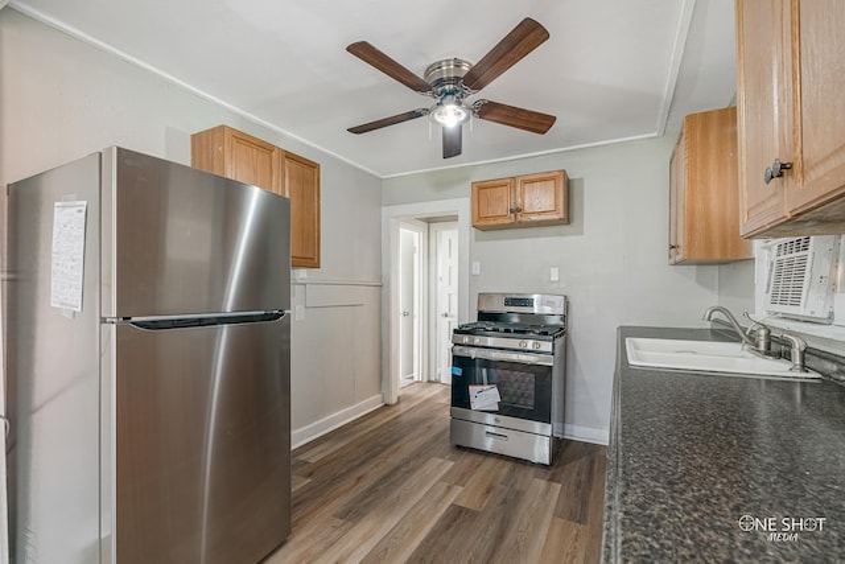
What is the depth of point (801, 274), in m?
1.38
